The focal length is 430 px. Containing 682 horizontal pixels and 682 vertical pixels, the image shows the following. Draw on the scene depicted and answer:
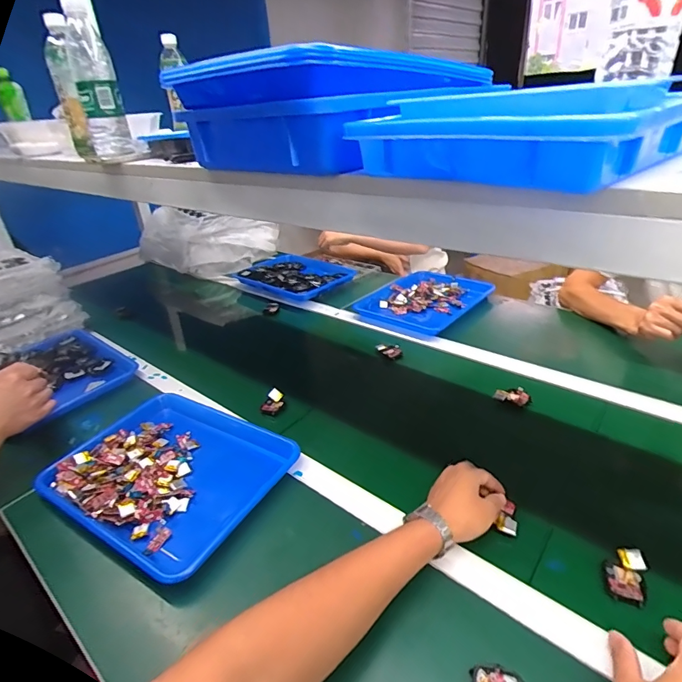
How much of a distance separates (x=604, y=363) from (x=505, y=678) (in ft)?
2.265

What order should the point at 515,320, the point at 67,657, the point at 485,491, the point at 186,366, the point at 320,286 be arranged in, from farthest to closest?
the point at 186,366
the point at 320,286
the point at 515,320
the point at 67,657
the point at 485,491

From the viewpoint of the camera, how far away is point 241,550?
0.537m

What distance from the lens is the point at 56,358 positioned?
941 mm

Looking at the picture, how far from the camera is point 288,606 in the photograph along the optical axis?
36.3cm

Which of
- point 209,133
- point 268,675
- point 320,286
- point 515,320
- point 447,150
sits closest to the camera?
point 447,150

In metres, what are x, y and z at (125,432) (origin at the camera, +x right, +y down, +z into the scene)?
(-0.352, 0.148, 0.698)

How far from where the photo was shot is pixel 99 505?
565 millimetres

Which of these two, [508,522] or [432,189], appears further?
[508,522]

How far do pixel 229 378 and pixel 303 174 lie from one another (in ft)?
4.452

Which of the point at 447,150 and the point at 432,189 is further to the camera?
the point at 432,189

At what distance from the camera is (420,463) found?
714 mm

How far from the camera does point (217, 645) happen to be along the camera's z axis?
330 mm

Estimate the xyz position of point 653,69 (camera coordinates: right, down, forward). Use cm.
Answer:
(32.6, -28.3, 44.6)

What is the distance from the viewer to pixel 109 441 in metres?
0.675

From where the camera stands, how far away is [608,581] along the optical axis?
18.02 inches

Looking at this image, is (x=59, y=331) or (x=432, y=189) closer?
(x=432, y=189)

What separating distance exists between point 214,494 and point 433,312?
2.121 feet

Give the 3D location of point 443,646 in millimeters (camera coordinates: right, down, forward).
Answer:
(98, 292, 410)

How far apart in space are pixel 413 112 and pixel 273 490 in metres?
0.475

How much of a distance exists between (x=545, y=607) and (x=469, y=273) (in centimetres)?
212.4

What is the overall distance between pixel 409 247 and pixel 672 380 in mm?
711

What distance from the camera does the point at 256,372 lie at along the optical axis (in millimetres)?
1742
